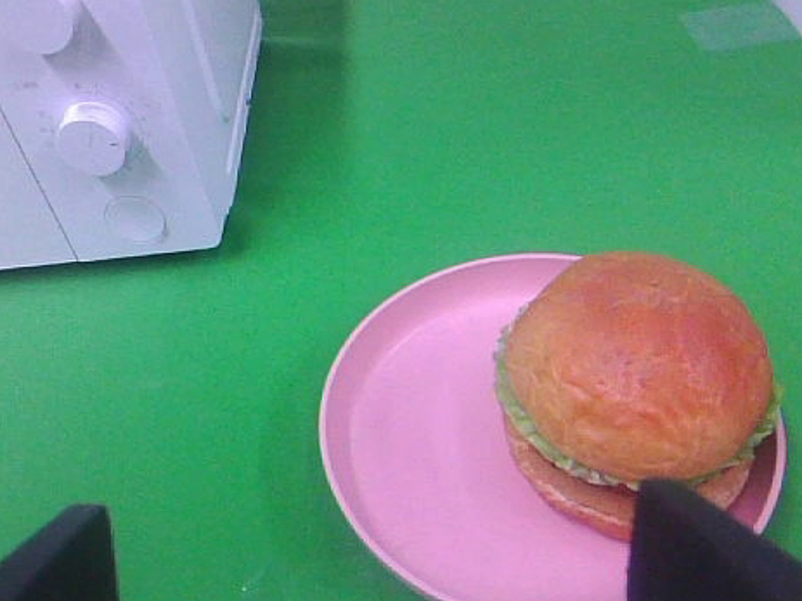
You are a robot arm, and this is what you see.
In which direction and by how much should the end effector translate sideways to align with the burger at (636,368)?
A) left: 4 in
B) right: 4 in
B
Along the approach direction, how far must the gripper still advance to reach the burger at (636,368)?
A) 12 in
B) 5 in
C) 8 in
C
